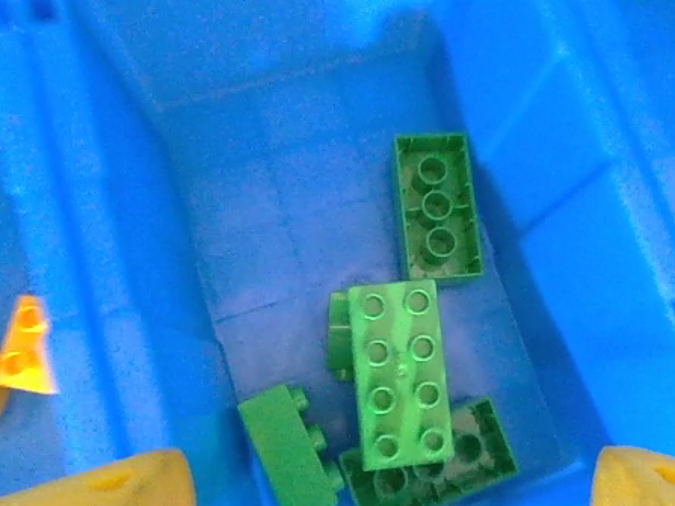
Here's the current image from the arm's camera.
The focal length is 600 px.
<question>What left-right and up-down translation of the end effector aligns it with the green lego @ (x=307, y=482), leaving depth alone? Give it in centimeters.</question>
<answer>left: 2.9 centimetres and down: 9.1 centimetres</answer>
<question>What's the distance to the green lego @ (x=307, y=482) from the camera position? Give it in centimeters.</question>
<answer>21.1 centimetres</answer>
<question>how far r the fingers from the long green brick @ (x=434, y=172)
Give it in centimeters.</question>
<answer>18.5 centimetres</answer>
